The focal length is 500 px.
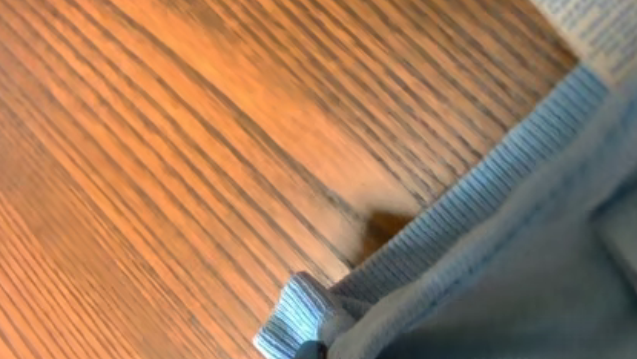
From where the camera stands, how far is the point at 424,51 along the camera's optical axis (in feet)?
0.312

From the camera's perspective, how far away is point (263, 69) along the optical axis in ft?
0.382

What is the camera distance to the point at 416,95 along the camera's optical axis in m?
0.098

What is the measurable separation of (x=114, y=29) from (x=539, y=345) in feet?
0.431

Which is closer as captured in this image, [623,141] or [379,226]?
[623,141]

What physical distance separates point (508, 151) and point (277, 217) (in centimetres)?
5.9

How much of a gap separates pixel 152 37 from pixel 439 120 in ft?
0.263

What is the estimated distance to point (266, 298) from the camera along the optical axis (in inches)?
5.30

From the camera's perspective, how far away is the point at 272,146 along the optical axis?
0.395 feet

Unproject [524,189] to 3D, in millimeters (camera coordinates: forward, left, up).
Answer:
(88, -37, -2)

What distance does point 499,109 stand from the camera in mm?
90

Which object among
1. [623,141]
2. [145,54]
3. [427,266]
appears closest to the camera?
[623,141]

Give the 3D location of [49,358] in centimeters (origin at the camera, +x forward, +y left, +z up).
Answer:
(21.2, 11.3, -7.6)

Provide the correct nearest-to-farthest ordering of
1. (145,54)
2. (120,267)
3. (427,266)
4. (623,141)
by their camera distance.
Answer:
1. (623,141)
2. (427,266)
3. (145,54)
4. (120,267)

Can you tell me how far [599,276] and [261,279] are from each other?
0.081 m

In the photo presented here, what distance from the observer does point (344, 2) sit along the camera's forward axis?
0.333 ft

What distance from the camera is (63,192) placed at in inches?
6.84

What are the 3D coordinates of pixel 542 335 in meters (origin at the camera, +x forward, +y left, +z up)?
(0.092, -0.043, -0.030)

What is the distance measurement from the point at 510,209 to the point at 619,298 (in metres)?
0.025

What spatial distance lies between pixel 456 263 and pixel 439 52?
0.040 metres

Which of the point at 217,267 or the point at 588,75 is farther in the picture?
the point at 217,267

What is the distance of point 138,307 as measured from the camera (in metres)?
0.168

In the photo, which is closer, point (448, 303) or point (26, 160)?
point (448, 303)
